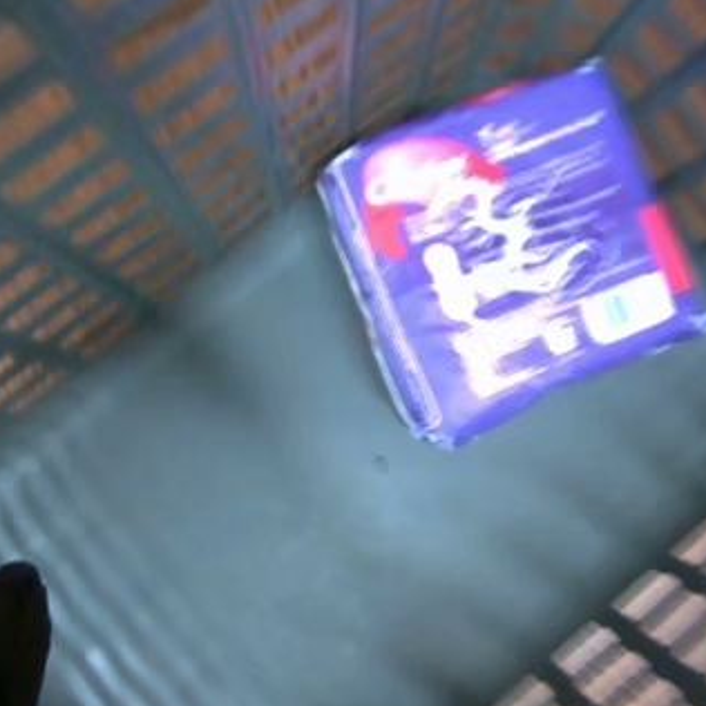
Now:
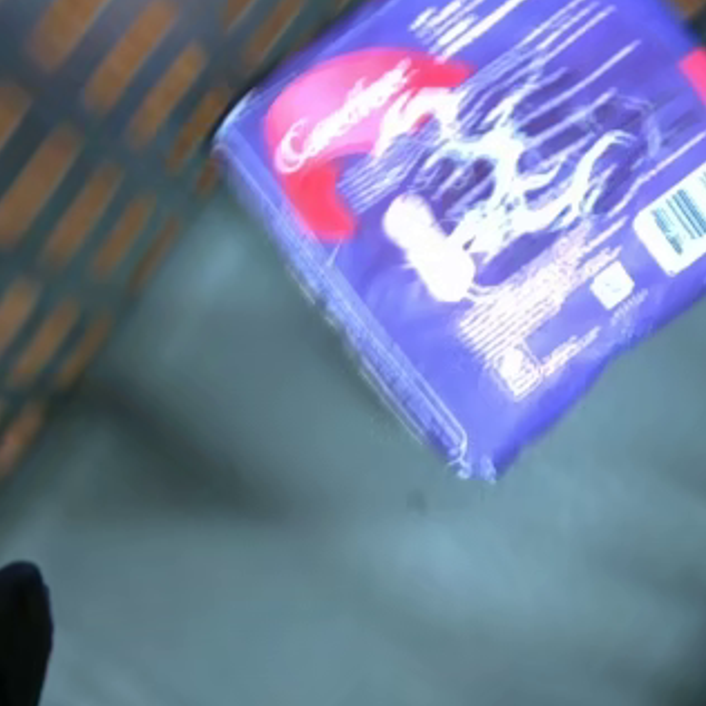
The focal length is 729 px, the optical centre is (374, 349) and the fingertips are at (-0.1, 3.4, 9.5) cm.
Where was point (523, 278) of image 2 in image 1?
[506, 318]
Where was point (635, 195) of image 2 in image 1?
[592, 286]
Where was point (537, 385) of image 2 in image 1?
[497, 392]
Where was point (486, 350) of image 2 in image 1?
[470, 359]
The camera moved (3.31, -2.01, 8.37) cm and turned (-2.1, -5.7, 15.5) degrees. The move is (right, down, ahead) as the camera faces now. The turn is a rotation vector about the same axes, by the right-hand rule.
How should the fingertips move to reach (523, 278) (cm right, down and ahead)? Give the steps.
Match in image 1: (506, 318)
Lens distortion: small
Without the rotation = (506, 318) rotated by (2.1, 5.7, -15.5) degrees = (565, 245)
Disparity in x = 565 − 523 = 42 px
Pixels from centre = 565 − 374 = 191 px
Depth = (focal length × move right − pixels from centre × move ahead) / disparity = (729 × 3.31 − 191 × 8.37) / 42 = (2412.99 − 1598.67) / 42 = 814.32 / 42 = 19.4 cm
Right of the camera = (x − centre x) × depth / focal length = (523 − 374) × 19.4 / 729 = 4.0 cm
Down from the camera = (y − centre y) × depth / focal length = (278 − 349) × 19.4 / 729 = -1.9 cm
From the fingertips = (right, down, depth) − fingertips = (4.0, -1.9, 19.4) − (-0.1, 3.4, 9.5) = (4.1, -5.3, 9.9) cm
Between the fingers? no
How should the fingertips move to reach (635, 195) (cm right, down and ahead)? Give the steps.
Match in image 1: (592, 286)
Lens distortion: small
Without the rotation = (592, 286) rotated by (2.1, 5.7, -15.5) degrees = (644, 188)
Disparity in x = 644 − 635 = 9 px, too small to triangulate
Estimated depth ≈ 19.0 cm
Right of the camera = (x − centre x) × depth / focal length = (635 − 374) × 19.0 / 729 = 6.8 cm
Down from the camera = (y − centre y) × depth / focal length = (195 − 349) × 19.0 / 729 = -4.0 cm
From the fingertips = (right, down, depth) − fingertips = (6.8, -4.0, 19.0) − (-0.1, 3.4, 9.5) = (6.9, -7.4, 9.5) cm
Between the fingers? no
